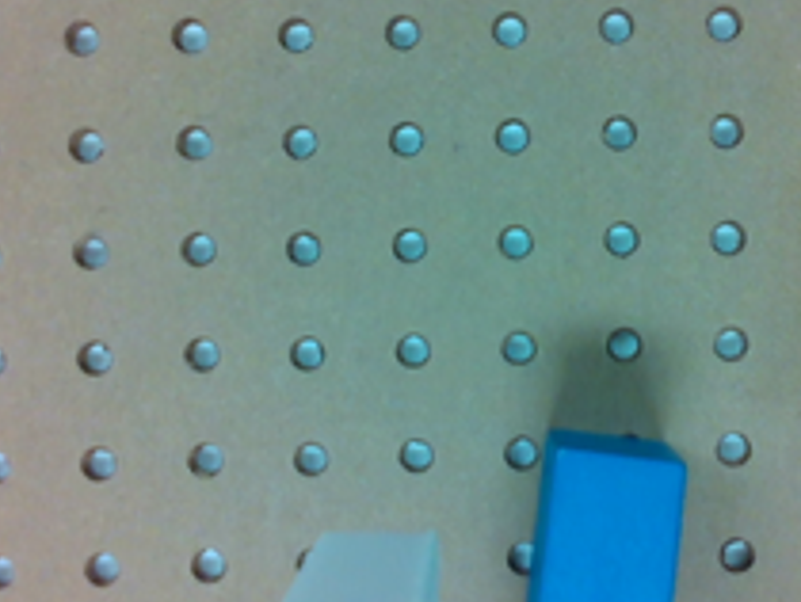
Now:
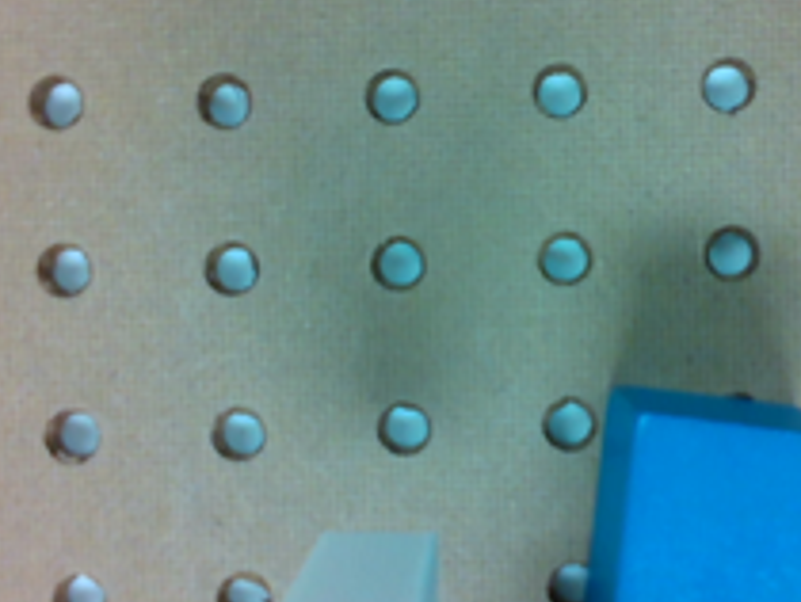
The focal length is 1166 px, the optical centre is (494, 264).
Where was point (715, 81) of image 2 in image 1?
[614, 235]
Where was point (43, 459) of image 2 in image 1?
[187, 474]
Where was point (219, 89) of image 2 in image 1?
[300, 238]
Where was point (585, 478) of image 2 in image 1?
[532, 488]
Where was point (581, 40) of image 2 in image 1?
[529, 210]
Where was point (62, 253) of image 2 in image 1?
[200, 343]
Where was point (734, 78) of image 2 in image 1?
[625, 233]
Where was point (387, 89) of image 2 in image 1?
[406, 239]
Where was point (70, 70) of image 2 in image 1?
[207, 228]
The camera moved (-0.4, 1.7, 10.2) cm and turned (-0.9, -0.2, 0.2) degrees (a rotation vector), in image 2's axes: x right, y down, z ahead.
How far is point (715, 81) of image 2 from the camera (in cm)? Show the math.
Match in image 1: (614, 235)
Lens distortion: small
Without the rotation = (614, 235) rotated by (0.9, 0.2, -0.2) degrees = (618, 216)
Disparity in y = 216 - 81 = 135 px
Pixels from centre = 216 - 264 = -48 px
Depth = (focal length * move down - pixels from centre * move ahead) / disparity = (1166 * 1.7 - (-48) * 10.2) / 135 = (1982.2 - (-489.6)) / 135 = 2471.8 / 135 = 18.3 cm
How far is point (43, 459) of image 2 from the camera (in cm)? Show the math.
Match in image 1: (187, 474)
Lens distortion: small
Without the rotation = (187, 474) rotated by (0.9, 0.2, -0.2) degrees = (193, 456)
Disparity in x = 193 - 43 = 150 px
Pixels from centre = 193 - 494 = -301 px
Depth = (focal length * move right - pixels from centre * move ahead) / disparity = (1166 * (-0.4) - (-301) * 10.2) / 150 = (-466.4 - (-3070.2)) / 150 = 2603.8 / 150 = 17.4 cm
